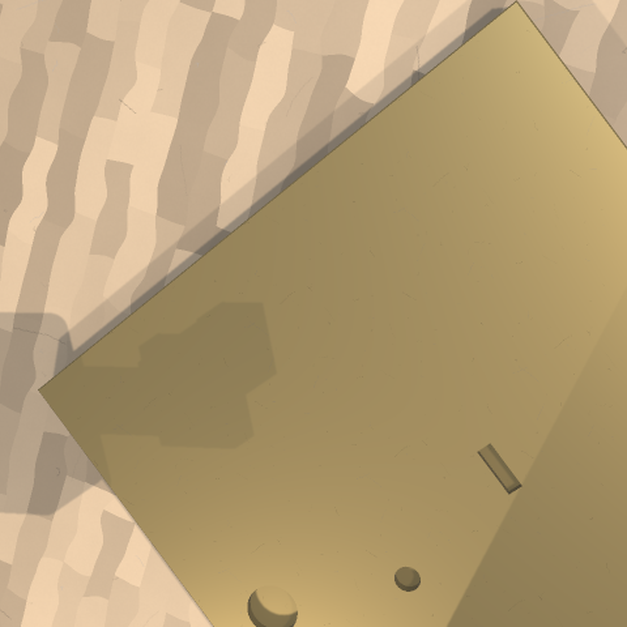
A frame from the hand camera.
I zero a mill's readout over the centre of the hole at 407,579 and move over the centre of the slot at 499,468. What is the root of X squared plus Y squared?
4.8 centimeters
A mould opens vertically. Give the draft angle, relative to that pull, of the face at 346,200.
90°
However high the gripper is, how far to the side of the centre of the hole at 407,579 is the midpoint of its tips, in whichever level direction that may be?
9.3 centimeters
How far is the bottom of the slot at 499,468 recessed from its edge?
0.3 centimeters
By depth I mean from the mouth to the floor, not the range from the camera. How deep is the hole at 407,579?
0.4 centimeters
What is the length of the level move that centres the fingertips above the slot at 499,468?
5.2 centimeters
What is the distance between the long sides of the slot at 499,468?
0.5 centimeters
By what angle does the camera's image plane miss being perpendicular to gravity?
16°
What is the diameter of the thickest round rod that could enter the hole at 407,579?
0.9 centimeters
